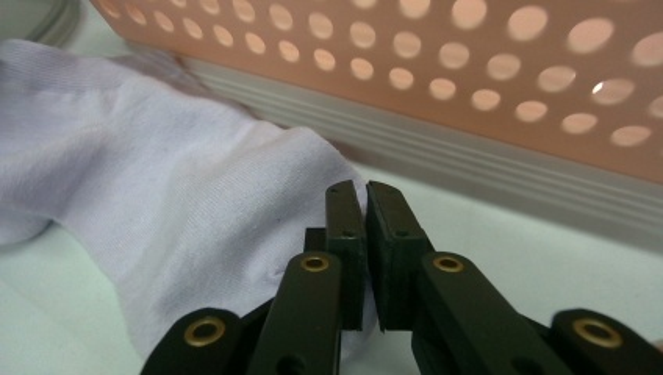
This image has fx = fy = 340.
Input: distance camera the surface at x=121, y=94
Output: Estimated at 137 millimeters.
Input: How much distance lies between the surface at x=108, y=291 and the surface at x=255, y=258, point to point?
Output: About 56 millimeters, straight-line.
Input: How far does the camera sit from the surface at x=255, y=258?
Output: 97 millimeters, roughly.
Input: Range to the surface at x=108, y=291?
Output: Close to 111 millimeters.
